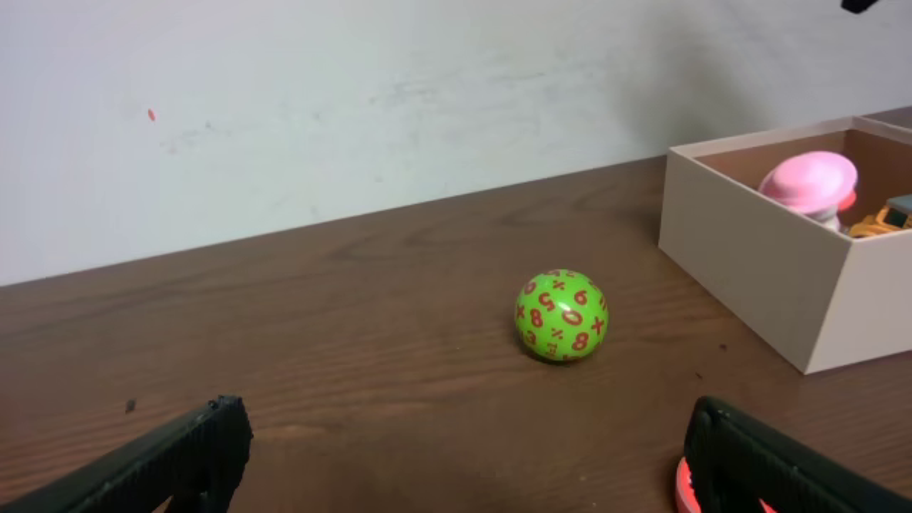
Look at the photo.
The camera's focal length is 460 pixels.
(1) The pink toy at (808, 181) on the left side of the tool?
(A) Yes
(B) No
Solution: B
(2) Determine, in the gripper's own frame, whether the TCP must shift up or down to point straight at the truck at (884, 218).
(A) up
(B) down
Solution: B
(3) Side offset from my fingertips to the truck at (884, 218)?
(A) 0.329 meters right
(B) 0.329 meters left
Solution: A
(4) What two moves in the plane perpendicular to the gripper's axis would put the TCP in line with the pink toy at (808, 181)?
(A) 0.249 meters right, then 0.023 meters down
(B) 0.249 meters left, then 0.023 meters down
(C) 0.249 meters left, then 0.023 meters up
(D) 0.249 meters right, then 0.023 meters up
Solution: A
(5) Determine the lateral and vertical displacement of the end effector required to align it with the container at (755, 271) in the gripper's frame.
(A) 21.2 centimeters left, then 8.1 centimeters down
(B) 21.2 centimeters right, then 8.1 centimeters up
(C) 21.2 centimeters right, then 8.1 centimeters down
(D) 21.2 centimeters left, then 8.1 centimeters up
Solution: C
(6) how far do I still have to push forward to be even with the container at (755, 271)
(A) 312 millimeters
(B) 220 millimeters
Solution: B
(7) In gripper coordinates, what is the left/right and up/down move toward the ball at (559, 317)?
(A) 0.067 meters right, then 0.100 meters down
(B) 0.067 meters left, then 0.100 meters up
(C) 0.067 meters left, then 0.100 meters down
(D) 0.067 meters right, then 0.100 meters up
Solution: A
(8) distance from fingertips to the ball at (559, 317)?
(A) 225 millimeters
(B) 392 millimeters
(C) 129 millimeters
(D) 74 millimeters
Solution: A
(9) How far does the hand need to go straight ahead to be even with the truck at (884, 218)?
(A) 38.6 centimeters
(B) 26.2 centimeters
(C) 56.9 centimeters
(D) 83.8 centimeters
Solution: B
